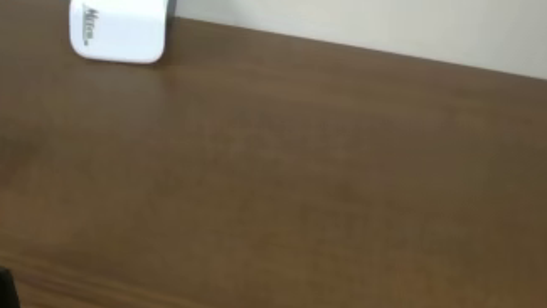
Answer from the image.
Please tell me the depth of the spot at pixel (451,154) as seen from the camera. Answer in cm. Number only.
45.9

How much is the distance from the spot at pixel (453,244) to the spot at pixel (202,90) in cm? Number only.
25.9

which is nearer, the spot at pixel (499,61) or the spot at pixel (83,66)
spot at pixel (83,66)

